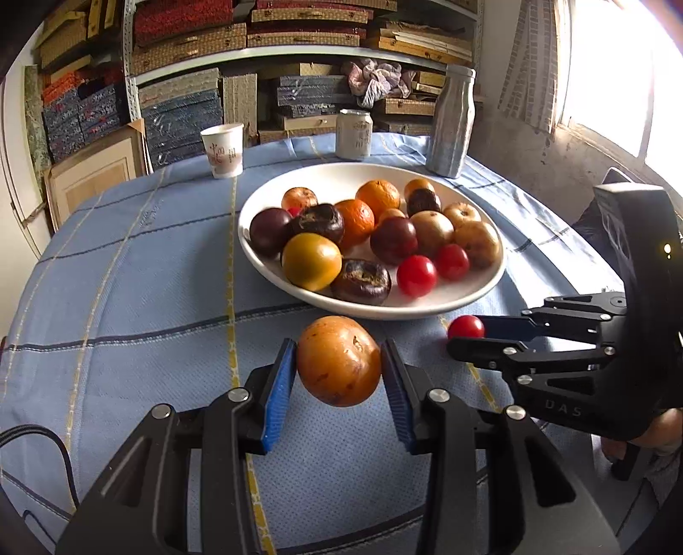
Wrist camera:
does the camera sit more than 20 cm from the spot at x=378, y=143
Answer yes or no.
yes
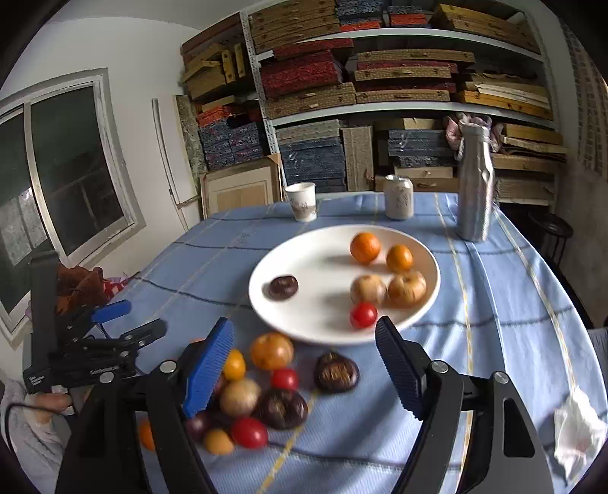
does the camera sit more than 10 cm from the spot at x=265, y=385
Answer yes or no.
yes
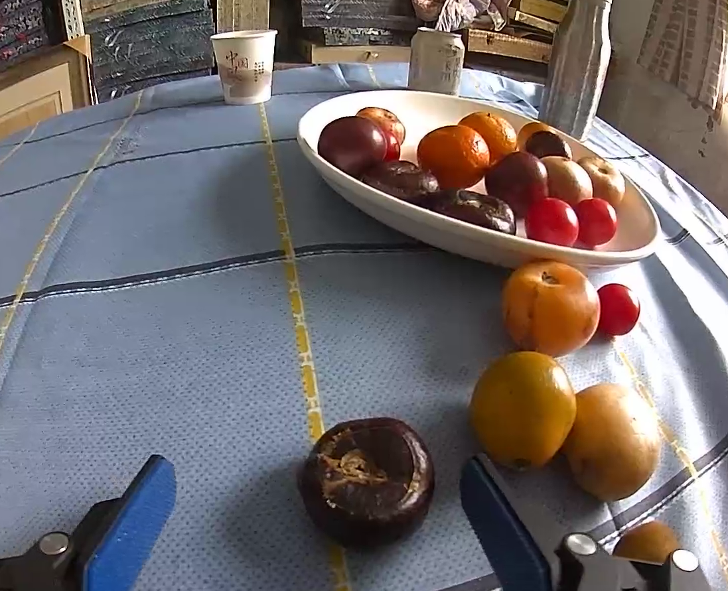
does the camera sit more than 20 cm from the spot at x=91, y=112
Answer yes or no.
yes
